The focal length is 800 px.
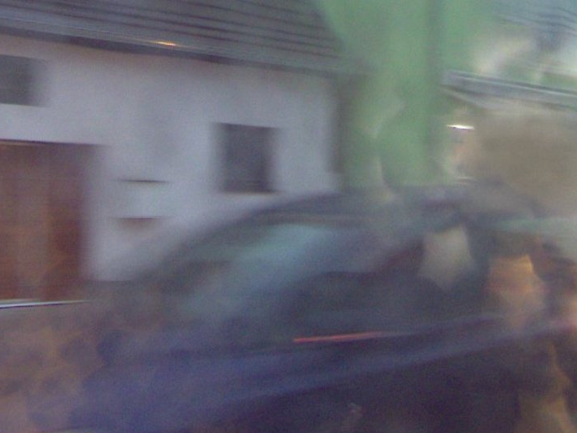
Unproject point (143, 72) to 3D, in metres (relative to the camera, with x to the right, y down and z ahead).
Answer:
(-2.04, -1.94, 11.18)

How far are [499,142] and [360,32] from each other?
10.2 ft

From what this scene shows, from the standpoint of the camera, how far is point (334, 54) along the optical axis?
13.0 metres

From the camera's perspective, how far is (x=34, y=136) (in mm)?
10450

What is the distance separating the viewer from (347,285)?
3983mm

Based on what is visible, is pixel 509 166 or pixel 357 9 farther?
pixel 509 166

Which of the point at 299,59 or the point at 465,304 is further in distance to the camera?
the point at 299,59

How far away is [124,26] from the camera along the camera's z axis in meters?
10.6

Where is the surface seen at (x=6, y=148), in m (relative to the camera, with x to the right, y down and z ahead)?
(-3.66, -0.85, 10.29)

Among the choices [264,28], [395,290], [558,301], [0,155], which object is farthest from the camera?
[264,28]

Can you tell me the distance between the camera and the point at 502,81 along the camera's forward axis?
13.6 meters

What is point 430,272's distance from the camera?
11.9ft

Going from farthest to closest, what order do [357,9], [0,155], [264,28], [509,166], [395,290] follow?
[509,166]
[357,9]
[264,28]
[0,155]
[395,290]

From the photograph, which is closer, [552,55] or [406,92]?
[406,92]

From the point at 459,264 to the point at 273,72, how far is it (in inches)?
371

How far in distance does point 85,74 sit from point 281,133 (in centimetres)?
339

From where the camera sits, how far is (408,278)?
3585mm

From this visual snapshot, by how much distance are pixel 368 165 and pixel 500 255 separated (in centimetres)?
987

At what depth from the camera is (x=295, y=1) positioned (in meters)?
14.0

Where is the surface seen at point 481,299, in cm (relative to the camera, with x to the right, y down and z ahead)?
(84, 35, 354)

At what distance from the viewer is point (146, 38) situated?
11121 millimetres

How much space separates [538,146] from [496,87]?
5.91ft

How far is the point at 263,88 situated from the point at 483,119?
13.2 feet
